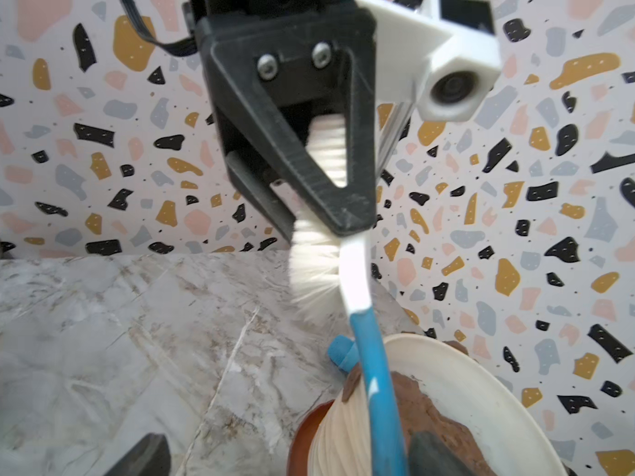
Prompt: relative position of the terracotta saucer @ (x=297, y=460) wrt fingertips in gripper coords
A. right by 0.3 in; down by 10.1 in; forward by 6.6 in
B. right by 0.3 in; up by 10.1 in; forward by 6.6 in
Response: A

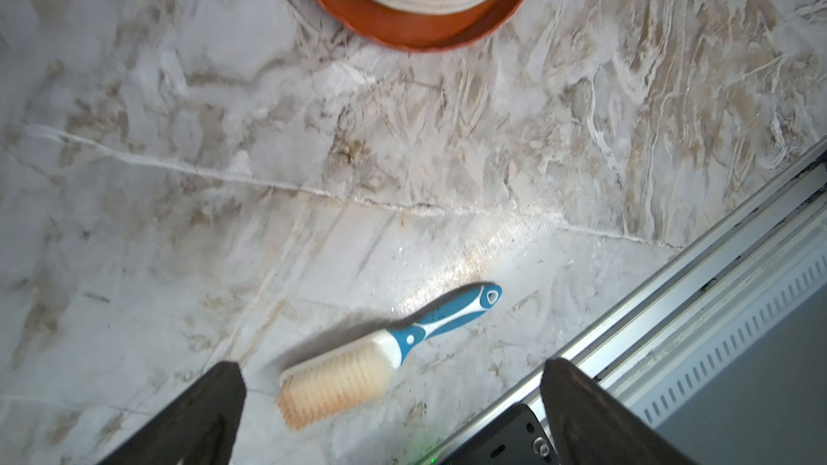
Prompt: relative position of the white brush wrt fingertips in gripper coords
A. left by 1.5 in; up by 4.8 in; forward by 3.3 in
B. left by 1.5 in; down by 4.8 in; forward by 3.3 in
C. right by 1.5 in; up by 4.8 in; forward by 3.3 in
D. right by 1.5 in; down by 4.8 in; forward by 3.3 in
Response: B

